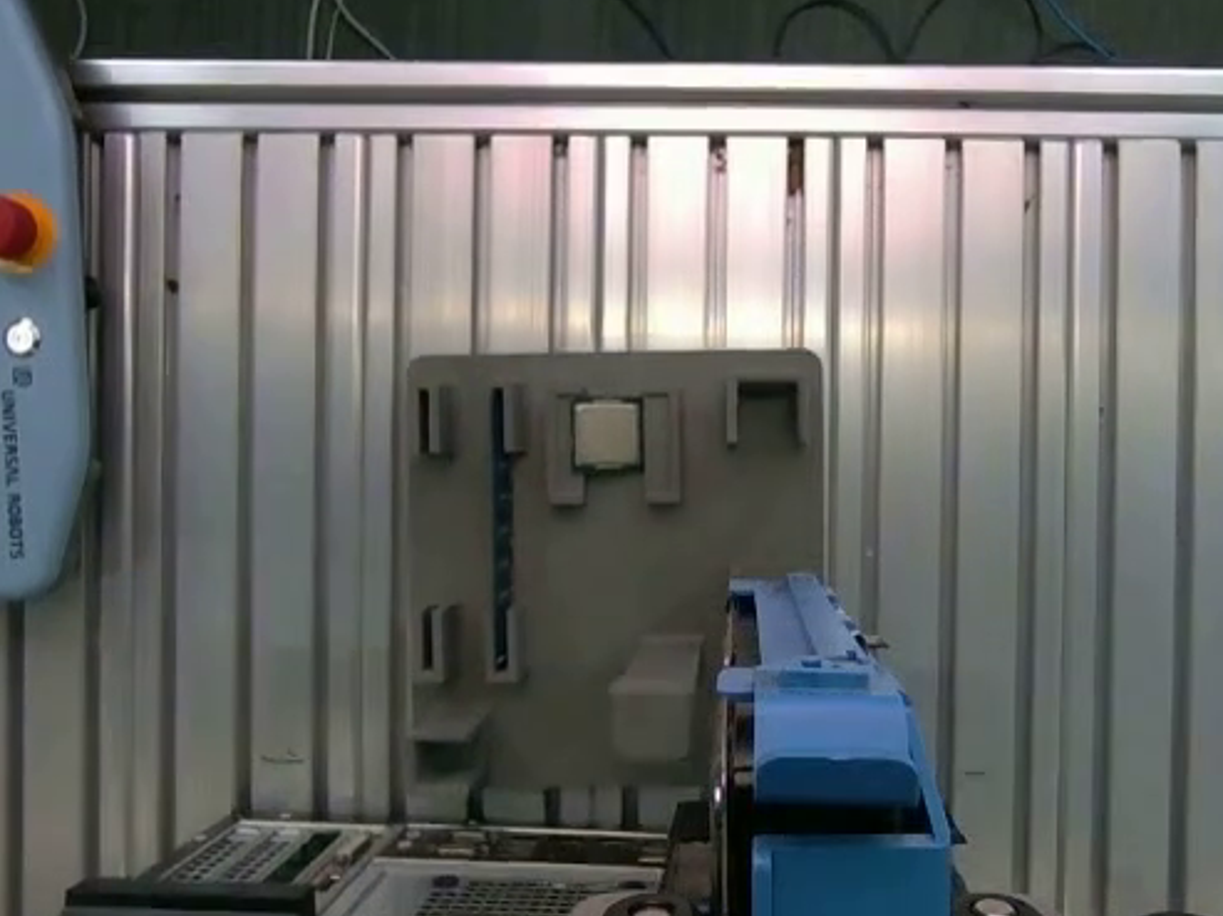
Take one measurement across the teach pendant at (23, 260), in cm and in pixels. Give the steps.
True size ≈ 28.8 cm
Edge pixels: (23, 1), (23, 599)
Size in pixels = 599 - 1 = 598 px
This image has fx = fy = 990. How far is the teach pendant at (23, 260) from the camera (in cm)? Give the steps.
Distance = focal length * true size / size in pixels = 990 * 28.8 / 598 = 47.7 cm
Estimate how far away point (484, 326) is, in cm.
50.1
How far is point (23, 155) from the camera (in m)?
0.46
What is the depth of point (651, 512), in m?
0.49
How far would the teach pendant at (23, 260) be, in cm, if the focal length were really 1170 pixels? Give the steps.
Distance = focal length * true size / size in pixels = 1170 * 28.8 / 598 = 56.3 cm
